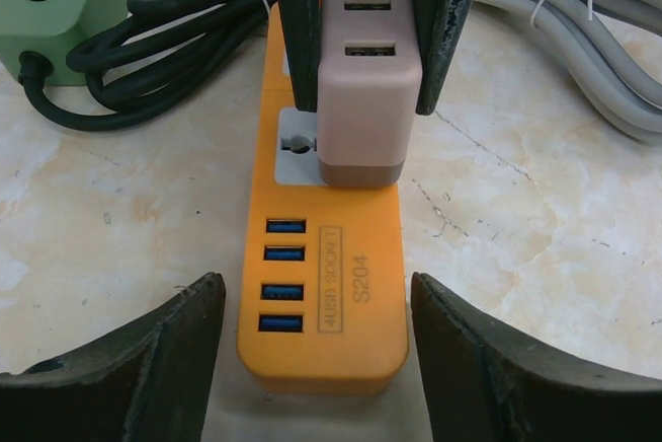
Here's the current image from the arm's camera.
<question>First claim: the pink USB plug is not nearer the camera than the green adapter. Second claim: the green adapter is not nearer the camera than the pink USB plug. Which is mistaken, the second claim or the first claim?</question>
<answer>the first claim</answer>
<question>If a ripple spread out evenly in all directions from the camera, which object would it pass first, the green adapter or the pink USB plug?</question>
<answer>the pink USB plug</answer>
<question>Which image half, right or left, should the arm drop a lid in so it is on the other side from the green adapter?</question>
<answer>right</answer>
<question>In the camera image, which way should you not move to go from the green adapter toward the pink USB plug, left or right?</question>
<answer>left</answer>
